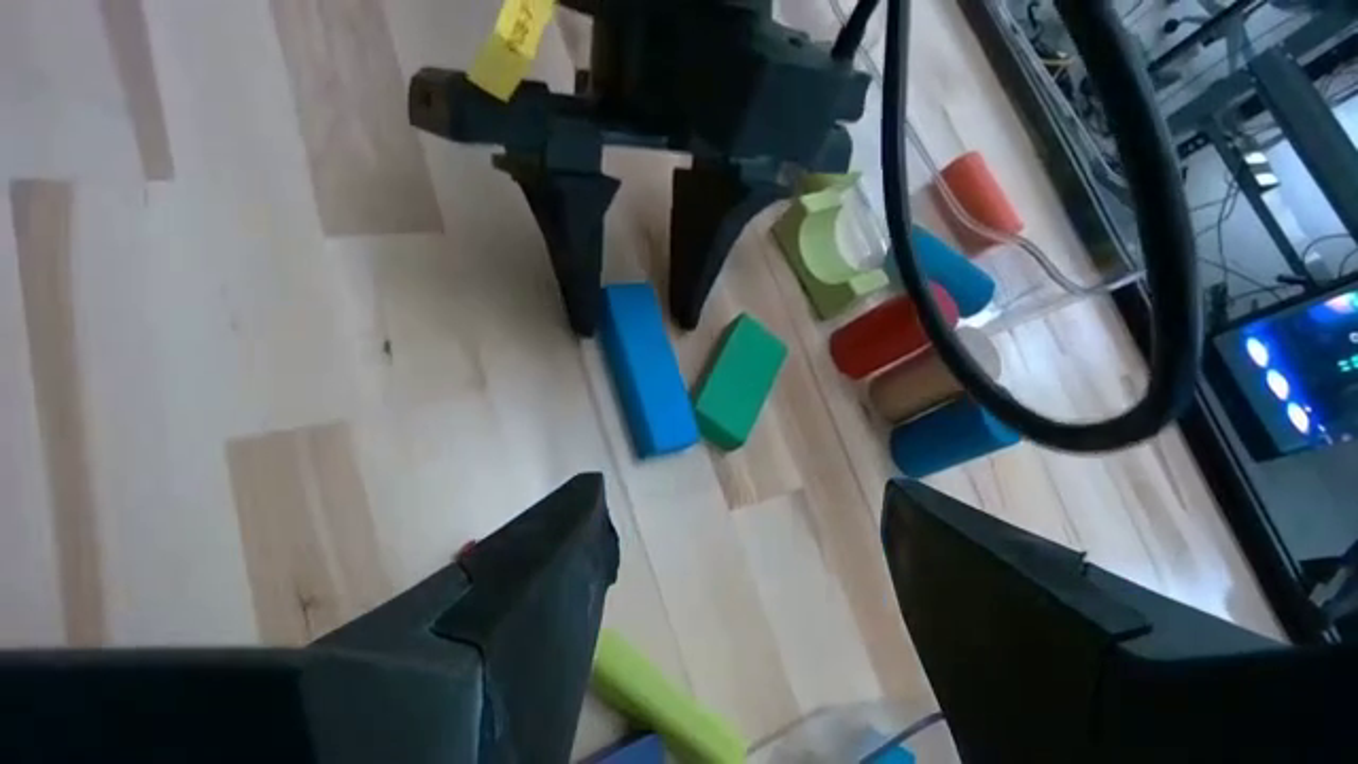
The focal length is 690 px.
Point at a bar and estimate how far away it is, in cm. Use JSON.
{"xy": [648, 378], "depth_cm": 28.8}
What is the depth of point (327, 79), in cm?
28.3
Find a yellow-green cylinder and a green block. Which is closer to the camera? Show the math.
Yellow-green cylinder: at (660, 690), depth ≈ 23.3 cm
Green block: at (741, 378), depth ≈ 31.1 cm
Comparison: 23.3 < 31.1
Closer to the camera: yellow-green cylinder
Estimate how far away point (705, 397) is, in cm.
29.8
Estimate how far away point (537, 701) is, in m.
0.070
